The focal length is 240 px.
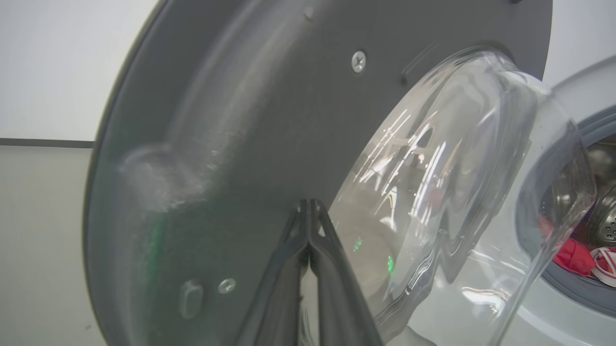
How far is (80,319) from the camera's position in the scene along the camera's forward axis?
0.455m

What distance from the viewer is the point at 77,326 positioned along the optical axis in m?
0.444

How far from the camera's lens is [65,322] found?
0.439 metres

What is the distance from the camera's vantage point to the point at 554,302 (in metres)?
0.378

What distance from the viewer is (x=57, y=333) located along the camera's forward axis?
0.423 meters

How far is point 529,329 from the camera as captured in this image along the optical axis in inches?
15.58

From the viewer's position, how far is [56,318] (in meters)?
0.436
